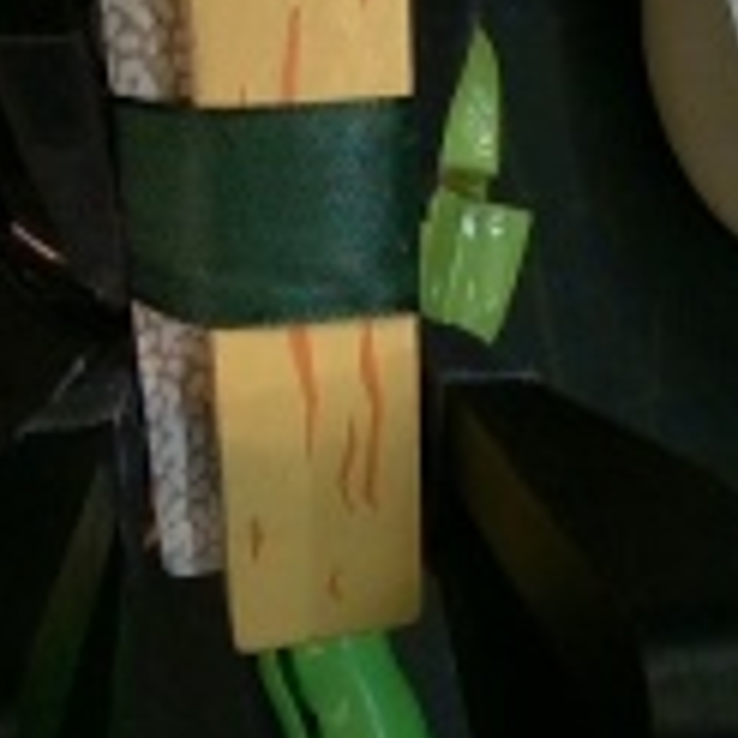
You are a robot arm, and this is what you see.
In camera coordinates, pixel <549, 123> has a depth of 25 cm.
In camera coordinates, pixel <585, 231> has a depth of 25 cm.
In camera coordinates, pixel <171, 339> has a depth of 12 cm.
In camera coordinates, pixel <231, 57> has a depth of 10 cm.
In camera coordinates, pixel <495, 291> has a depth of 21 cm.
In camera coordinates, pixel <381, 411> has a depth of 12 cm.
